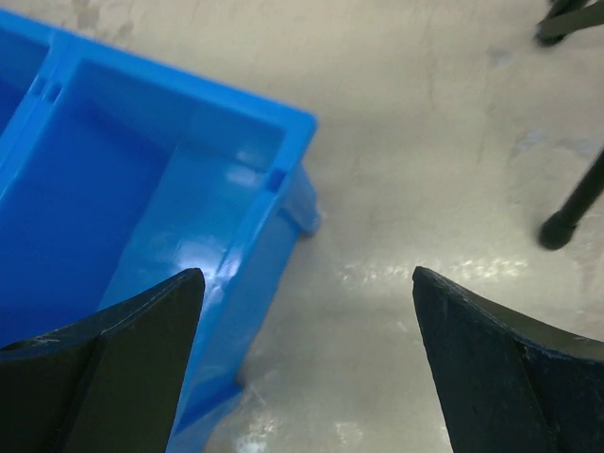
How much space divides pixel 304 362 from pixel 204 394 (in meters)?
0.074

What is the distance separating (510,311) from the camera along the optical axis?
9.4 centimetres

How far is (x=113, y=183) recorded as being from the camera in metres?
0.263

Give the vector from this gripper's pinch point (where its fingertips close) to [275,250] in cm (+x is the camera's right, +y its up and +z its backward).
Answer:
(-2.0, 0.6, -8.6)

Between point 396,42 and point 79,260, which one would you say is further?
point 396,42

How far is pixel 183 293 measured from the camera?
0.419 ft

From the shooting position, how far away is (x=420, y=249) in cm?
26.4

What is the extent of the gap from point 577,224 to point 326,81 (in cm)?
20.5

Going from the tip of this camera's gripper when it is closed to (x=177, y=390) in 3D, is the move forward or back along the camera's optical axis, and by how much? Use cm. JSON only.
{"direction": "back", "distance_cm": 2.7}

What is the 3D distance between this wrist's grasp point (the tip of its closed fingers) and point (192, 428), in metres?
0.122

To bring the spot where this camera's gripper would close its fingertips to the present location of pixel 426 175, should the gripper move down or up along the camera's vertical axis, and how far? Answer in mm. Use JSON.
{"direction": "up", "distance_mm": 60}

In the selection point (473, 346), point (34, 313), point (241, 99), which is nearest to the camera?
point (473, 346)

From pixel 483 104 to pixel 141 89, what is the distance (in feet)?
0.773

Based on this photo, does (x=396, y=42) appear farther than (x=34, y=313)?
Yes

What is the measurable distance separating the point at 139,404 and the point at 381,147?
0.238 meters

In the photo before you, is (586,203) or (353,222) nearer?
(586,203)

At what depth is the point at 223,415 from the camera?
258 mm

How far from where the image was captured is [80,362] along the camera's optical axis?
0.071 metres

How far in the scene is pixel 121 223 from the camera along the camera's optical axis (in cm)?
28.4

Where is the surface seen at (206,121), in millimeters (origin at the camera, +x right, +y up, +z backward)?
(-61, 65, -218)

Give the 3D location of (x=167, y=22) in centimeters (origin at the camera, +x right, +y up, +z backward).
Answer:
(-13.1, 19.3, -33.8)

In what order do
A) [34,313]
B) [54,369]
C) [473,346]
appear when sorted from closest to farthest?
[54,369]
[473,346]
[34,313]

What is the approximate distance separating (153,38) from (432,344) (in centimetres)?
35.5

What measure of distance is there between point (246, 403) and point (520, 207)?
23.9 centimetres

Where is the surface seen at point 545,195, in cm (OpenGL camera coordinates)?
(16.4, 2.5, -25.7)

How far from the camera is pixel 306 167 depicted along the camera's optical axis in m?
0.290

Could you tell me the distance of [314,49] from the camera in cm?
30.8
